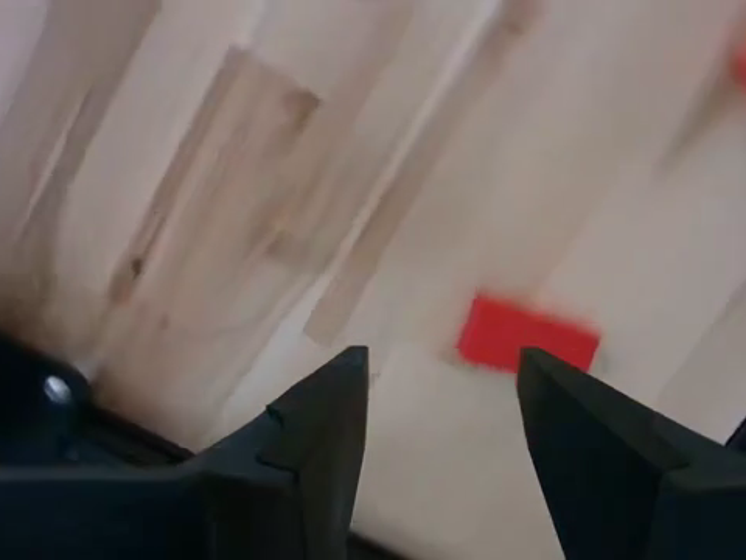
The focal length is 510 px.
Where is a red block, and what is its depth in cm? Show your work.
Location: (529, 333)
Edges: (464, 322), (591, 363)
Span in pixels = √((591 − 464)² + (363 − 322)²) = 133 px
Real span ≈ 6.8 cm
Depth = focal length × real span / span in pixels = 510 × 6.8 / 133 = 26.1 cm
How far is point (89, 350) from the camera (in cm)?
23.4
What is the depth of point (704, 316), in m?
0.258
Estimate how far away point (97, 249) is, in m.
0.224
